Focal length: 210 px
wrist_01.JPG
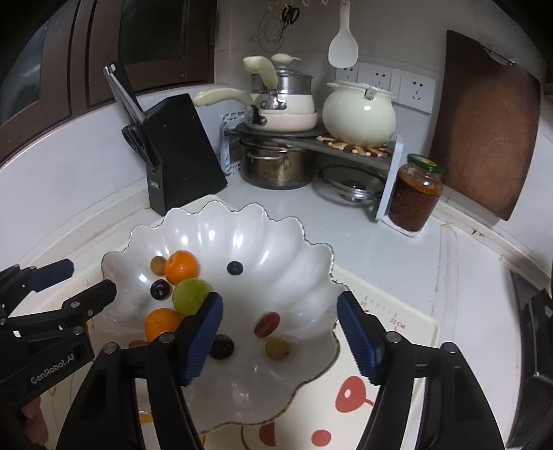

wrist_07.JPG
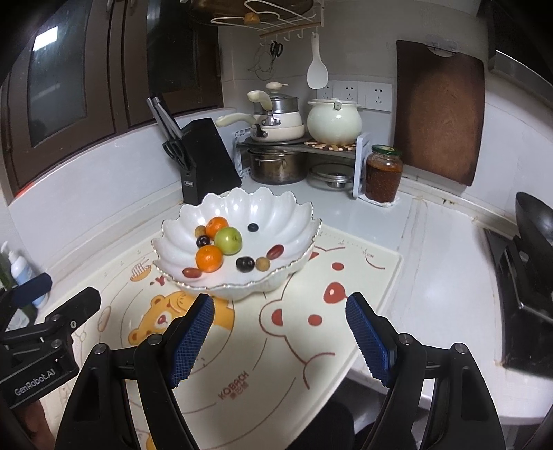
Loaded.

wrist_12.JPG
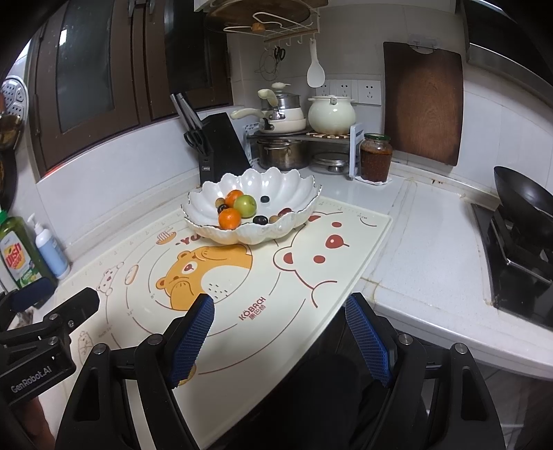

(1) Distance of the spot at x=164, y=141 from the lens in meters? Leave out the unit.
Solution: 0.536
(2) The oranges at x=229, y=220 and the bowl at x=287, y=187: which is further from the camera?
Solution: bowl
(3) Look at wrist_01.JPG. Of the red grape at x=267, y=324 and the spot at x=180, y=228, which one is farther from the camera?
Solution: spot at x=180, y=228
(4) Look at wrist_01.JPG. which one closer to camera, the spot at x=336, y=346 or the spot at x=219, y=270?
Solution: spot at x=336, y=346
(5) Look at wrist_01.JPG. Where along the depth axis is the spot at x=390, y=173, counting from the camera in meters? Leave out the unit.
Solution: 0.322
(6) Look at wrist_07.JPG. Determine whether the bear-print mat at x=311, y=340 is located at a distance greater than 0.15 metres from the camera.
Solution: yes
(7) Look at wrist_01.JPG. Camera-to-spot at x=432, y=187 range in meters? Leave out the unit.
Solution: 0.316
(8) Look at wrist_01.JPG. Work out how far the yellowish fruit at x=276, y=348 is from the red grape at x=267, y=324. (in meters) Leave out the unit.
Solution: 0.029
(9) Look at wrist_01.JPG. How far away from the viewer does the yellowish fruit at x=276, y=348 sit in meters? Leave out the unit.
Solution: 0.191
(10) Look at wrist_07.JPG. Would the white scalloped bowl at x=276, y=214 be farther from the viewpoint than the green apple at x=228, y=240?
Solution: yes
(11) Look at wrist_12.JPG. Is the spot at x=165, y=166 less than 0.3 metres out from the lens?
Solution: no
